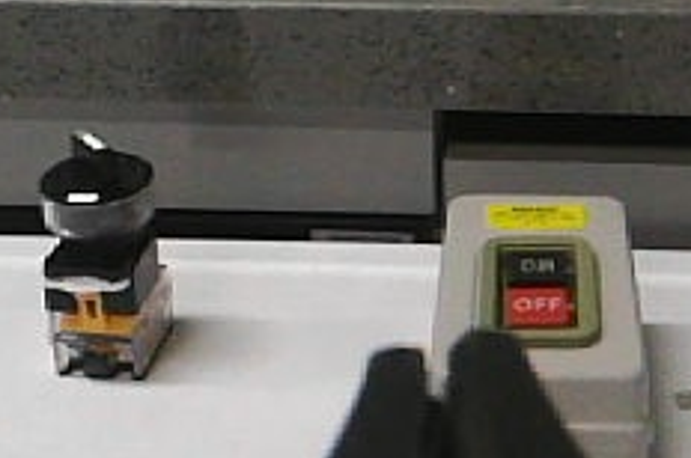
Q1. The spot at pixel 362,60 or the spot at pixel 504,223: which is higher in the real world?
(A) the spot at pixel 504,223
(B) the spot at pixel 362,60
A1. B

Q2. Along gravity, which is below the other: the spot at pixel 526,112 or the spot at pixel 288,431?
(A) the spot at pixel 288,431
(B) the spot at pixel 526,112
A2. A

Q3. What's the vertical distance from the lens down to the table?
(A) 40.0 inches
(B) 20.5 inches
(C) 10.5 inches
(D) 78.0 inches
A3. C

